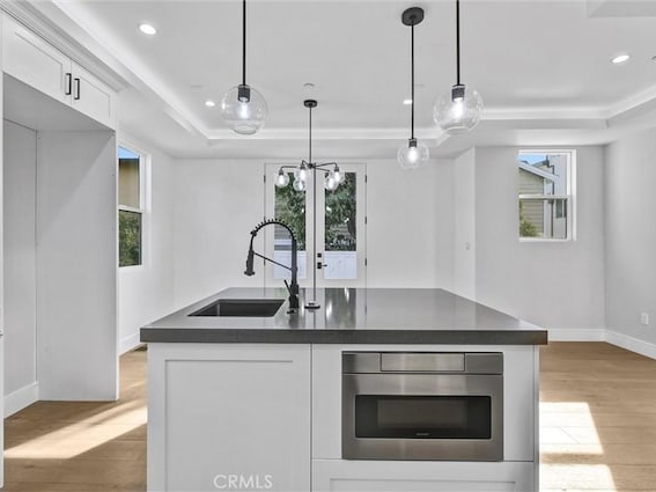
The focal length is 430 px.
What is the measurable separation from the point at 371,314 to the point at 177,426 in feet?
2.97

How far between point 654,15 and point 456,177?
3611mm

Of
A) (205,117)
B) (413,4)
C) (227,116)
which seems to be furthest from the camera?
(205,117)

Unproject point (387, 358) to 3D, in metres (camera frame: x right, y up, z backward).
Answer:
(0.22, -0.42, -1.60)

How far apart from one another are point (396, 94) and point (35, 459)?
12.7 ft

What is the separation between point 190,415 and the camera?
160 centimetres

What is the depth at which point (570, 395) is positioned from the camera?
3554mm

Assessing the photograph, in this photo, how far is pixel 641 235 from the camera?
15.9 feet

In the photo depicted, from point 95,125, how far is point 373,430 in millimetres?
2947

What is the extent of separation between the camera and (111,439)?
270 centimetres

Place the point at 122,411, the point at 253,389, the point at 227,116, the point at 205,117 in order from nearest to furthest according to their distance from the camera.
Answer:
the point at 253,389, the point at 227,116, the point at 122,411, the point at 205,117

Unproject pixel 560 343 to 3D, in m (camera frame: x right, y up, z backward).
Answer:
(2.90, -1.21, -5.40)

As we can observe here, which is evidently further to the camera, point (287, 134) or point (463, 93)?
point (287, 134)

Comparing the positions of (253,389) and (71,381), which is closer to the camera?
(253,389)

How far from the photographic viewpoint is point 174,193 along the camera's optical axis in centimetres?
604

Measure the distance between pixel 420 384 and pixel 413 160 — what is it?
1782mm

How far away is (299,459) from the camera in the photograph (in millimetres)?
1601

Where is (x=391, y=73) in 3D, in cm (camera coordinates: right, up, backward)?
(52, 142, -353)

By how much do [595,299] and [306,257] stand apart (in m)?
3.78

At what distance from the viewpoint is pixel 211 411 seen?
1.61 meters

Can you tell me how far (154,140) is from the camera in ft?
16.4

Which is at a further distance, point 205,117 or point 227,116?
point 205,117

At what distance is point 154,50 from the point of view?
3.09 m
